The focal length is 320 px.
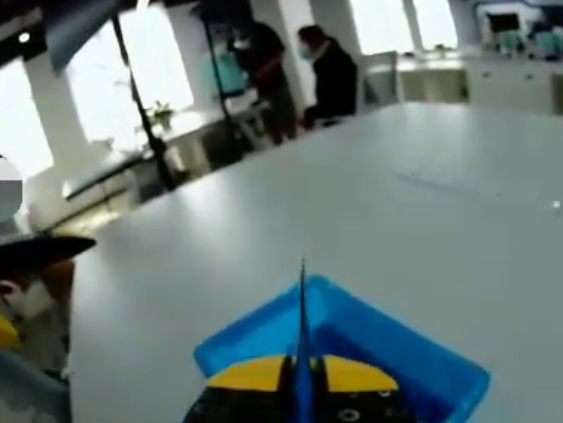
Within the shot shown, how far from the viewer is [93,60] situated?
124.28 inches

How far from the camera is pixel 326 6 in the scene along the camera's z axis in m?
3.203

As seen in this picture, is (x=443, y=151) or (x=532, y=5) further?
(x=532, y=5)

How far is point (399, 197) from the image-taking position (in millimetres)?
455

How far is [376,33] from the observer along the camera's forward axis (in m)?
4.307

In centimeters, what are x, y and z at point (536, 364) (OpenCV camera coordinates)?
(19.0, 11.9, 15.9)

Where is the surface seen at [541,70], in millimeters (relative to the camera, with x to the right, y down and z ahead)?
(1846, -1001, 1513)

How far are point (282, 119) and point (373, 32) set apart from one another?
302.0cm

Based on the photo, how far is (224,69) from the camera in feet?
5.929

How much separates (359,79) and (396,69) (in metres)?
0.324

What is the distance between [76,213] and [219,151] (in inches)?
93.17

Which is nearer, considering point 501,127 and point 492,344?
point 492,344

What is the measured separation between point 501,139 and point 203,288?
656mm

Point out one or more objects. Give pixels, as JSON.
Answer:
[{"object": "tweezers", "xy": [303, 301]}]

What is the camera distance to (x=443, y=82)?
2.736 m

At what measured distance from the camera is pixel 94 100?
334.6cm

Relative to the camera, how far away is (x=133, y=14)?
10.641 feet

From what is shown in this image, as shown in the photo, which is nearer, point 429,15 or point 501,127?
point 501,127
